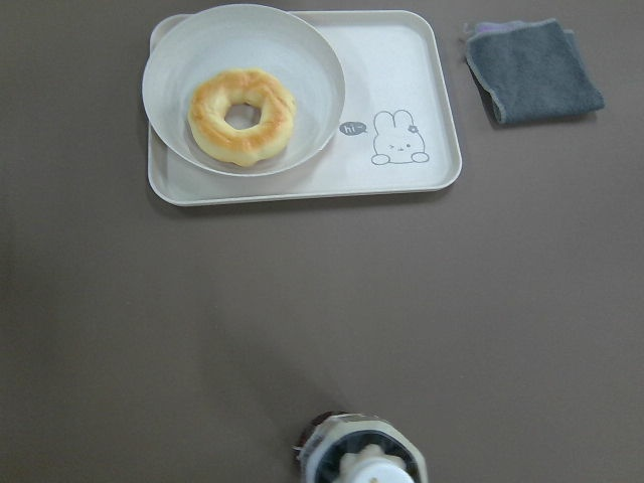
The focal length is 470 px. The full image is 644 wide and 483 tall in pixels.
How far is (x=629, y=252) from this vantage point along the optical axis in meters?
0.47

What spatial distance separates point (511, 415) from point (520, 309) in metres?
0.10

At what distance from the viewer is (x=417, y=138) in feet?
1.60

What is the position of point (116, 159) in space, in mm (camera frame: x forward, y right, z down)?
(455, -201, -82)

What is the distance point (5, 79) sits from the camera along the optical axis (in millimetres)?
474

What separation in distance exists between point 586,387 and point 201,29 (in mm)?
514

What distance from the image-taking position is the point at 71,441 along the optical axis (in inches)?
14.66

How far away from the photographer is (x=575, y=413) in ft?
1.35

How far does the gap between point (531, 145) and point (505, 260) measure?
137mm

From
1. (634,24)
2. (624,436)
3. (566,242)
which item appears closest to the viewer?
(624,436)

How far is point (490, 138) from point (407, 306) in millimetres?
209

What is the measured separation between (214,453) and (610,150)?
0.50 m

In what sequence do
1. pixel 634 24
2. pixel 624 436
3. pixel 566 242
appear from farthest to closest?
pixel 634 24 → pixel 566 242 → pixel 624 436

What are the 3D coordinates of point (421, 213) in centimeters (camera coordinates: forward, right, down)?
(46.3, 9.7, -3.0)

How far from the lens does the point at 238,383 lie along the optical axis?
39.7 centimetres

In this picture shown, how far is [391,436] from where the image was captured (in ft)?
0.78

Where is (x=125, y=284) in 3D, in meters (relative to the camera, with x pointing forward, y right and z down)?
(0.417, -0.176, 0.036)

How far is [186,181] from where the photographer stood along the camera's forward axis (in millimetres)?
451

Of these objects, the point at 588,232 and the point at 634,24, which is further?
the point at 634,24

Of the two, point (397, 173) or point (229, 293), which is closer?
point (229, 293)

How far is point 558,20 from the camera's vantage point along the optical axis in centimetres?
56.2

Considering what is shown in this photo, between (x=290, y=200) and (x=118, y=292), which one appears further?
(x=290, y=200)

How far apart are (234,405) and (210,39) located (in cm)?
37.1
